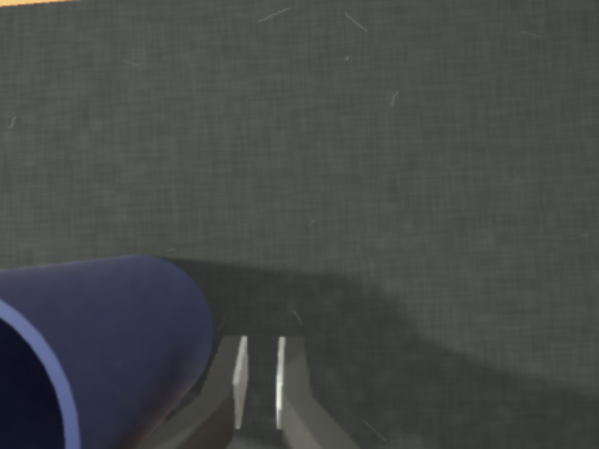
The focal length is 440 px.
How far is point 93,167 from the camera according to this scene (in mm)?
197

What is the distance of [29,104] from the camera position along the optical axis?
0.656ft

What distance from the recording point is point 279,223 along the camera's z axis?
0.19 metres

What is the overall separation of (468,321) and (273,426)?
9.3cm

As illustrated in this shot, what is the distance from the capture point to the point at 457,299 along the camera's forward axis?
0.612 ft

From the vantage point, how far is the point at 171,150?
0.20 meters

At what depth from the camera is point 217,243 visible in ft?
0.63

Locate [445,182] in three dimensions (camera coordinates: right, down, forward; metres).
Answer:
(0.061, -0.018, 0.188)

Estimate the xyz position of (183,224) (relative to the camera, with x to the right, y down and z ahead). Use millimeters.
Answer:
(-51, 0, 194)

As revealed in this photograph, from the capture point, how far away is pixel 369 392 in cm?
18.8

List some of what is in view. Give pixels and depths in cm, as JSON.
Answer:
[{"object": "mug", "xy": [92, 355], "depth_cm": 10.1}]

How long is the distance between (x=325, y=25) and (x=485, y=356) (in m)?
0.16

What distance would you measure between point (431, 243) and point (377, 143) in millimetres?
48

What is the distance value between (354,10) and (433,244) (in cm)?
10.7

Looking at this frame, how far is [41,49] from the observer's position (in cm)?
20.0
